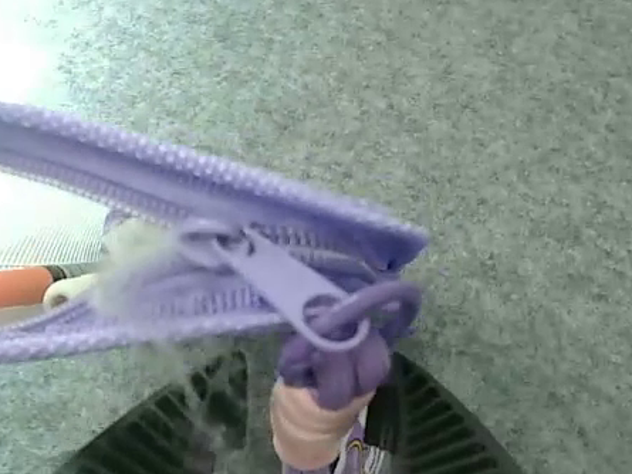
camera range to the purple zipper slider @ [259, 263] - 94 millimeters
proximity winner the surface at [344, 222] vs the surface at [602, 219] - the surface at [344, 222]
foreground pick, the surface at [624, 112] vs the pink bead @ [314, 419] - the pink bead @ [314, 419]
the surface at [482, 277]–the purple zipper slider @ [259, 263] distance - 221 millimeters
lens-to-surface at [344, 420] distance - 104 millimeters
